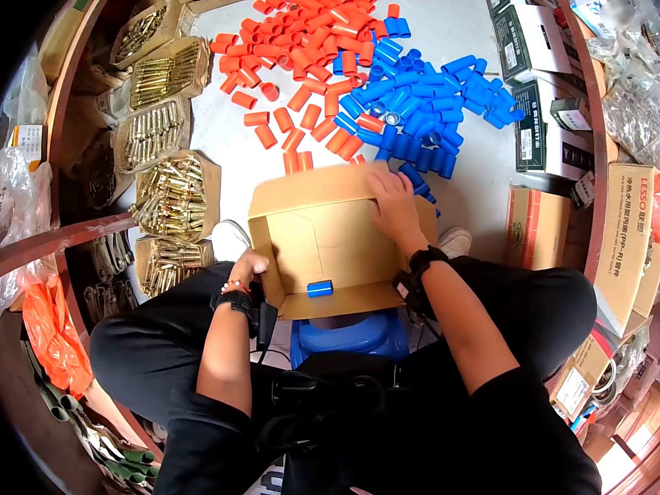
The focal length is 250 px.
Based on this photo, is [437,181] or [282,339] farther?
[282,339]

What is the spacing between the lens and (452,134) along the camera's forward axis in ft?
1.53

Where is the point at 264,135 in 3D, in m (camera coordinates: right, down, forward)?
(-0.142, -0.232, 0.481)

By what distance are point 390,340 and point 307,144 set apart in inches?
16.98

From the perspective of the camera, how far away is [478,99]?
17.26 inches

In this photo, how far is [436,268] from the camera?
0.31m

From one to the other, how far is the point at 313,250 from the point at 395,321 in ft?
0.75

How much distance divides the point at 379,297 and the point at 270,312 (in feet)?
0.78

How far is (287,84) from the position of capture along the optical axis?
0.46 meters

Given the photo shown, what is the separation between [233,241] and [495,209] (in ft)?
2.04

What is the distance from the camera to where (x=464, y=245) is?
521 mm

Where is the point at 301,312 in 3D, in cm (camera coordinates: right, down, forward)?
(-6.0, 13.4, 51.1)

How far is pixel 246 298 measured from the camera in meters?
0.32

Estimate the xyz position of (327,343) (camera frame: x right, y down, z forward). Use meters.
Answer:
(-0.008, 0.182, 0.461)

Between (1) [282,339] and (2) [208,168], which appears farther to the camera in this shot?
(1) [282,339]

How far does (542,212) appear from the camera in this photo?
0.43 m

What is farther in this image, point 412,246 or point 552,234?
point 552,234

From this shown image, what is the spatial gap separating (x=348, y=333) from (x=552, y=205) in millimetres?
548

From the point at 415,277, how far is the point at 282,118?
405 millimetres

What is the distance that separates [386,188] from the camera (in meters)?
0.39

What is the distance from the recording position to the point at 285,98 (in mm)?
473
